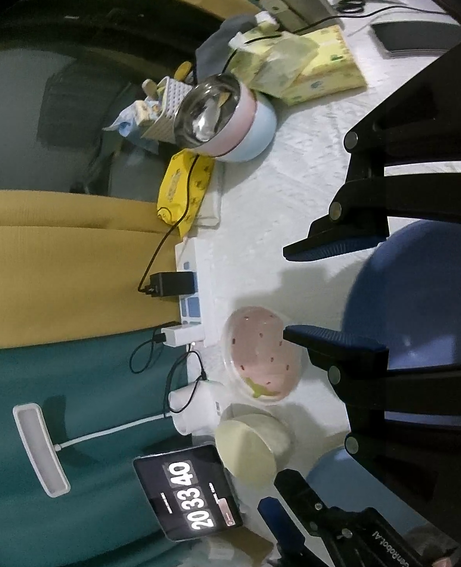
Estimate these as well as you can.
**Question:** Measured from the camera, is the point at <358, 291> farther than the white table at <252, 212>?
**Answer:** Nope

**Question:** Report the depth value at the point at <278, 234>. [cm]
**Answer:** Approximately 30.4 cm

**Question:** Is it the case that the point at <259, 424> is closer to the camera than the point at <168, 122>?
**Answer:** Yep

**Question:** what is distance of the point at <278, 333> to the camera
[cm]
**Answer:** Approximately 30.5 cm

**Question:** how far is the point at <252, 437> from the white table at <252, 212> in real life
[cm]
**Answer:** Approximately 35.7 cm

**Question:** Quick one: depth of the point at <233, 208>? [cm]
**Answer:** Approximately 36.0 cm

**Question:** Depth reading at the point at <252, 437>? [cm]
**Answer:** Approximately 33.5 cm

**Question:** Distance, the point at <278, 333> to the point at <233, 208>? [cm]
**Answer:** Approximately 19.8 cm

